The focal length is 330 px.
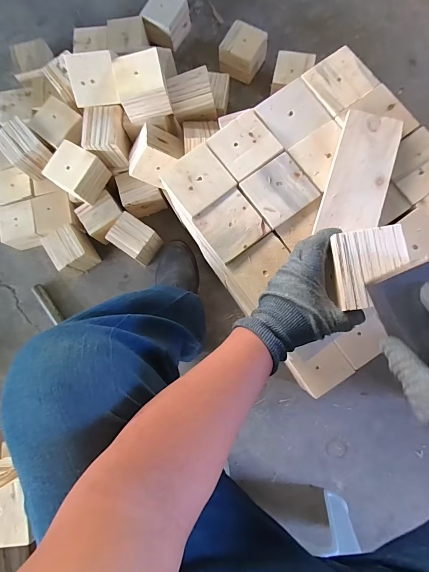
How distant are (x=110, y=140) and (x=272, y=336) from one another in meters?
0.557

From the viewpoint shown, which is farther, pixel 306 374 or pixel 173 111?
pixel 173 111

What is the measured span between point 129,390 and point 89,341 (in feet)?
0.201

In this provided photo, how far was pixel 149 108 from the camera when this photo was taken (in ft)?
2.201

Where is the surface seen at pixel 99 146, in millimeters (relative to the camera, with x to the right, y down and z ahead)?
(-246, -299, 698)

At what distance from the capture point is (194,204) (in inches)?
19.92

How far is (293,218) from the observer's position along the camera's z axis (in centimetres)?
50.5

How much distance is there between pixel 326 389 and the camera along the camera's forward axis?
610mm

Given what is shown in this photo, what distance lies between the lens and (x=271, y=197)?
502mm

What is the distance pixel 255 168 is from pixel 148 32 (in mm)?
664

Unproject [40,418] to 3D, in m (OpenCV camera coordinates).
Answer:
(-0.146, 0.111, 0.273)

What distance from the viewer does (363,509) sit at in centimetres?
69.8

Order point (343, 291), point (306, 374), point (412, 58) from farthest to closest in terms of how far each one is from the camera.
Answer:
1. point (412, 58)
2. point (306, 374)
3. point (343, 291)

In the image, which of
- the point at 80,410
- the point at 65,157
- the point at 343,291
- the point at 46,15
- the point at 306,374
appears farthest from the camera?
the point at 46,15

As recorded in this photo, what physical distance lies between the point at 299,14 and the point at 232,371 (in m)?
1.014

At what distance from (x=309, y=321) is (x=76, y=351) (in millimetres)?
250

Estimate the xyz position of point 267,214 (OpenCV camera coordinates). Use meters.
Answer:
(0.081, -0.109, 0.498)

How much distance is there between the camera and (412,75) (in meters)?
0.831

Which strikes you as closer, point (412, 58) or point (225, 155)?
point (225, 155)

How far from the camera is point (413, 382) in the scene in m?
0.310

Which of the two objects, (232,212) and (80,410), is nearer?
(80,410)

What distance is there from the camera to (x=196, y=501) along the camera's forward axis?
26.3 centimetres

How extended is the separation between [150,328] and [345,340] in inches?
14.65
